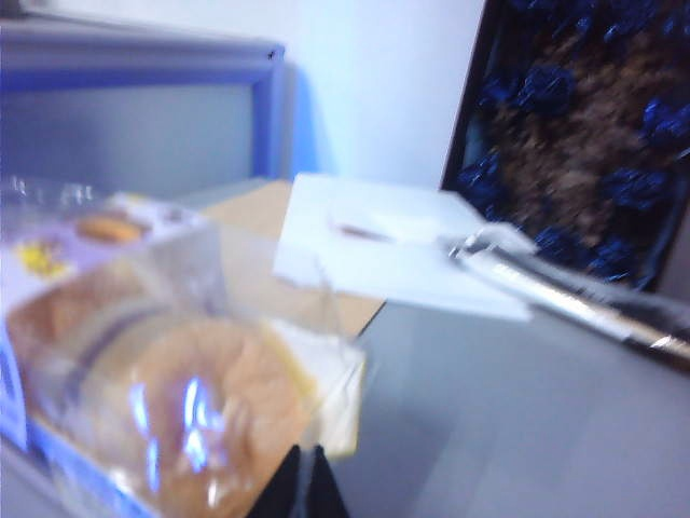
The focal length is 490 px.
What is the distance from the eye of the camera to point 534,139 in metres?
0.474

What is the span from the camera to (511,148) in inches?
18.99

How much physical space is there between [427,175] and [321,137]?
0.167m

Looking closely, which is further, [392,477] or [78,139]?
[78,139]

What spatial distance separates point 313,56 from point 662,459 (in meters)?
0.628

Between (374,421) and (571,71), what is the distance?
1.368 feet

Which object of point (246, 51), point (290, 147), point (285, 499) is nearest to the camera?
point (285, 499)

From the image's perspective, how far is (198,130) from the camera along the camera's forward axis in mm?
570

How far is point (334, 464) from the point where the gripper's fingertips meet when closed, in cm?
6.5

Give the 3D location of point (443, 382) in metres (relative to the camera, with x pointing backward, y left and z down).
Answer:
(-0.199, -0.037, 0.051)

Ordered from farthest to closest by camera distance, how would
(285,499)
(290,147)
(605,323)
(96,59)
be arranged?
(290,147), (96,59), (605,323), (285,499)

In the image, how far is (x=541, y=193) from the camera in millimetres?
469

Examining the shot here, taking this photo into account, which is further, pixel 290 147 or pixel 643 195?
pixel 290 147

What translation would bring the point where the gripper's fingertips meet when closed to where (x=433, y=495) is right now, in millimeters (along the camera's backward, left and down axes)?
(-53, -34, 35)

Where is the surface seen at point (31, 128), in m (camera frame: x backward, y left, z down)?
(-0.405, 0.263, -0.106)

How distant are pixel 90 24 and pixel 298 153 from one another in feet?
1.255

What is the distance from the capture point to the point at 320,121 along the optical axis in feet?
2.292

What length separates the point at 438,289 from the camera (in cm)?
27.2

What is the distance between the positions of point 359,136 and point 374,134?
2.3cm

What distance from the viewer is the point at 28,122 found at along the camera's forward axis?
0.401 metres

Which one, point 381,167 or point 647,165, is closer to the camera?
point 647,165

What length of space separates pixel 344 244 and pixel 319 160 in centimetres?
43.4

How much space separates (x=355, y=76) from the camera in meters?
0.654

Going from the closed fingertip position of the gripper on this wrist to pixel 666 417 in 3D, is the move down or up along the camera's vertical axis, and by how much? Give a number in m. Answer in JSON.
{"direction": "down", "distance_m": 0.027}

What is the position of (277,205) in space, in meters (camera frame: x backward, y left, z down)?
(-0.361, 0.054, -0.038)

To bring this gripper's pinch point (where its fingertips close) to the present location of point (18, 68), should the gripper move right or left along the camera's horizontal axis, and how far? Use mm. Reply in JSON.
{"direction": "left", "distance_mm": 243}

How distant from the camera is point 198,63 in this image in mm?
528
